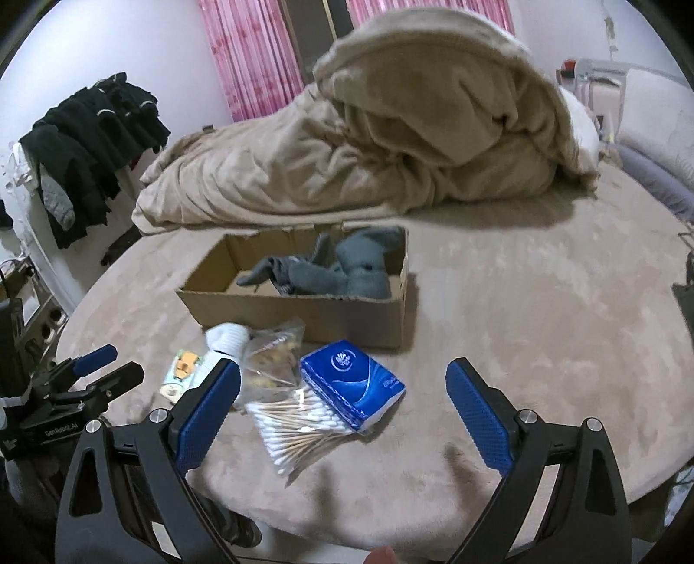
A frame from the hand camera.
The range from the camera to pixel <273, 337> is 9.5 inches.
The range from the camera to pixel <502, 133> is 14.1 inches.
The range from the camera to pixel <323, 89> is 16.6 inches.
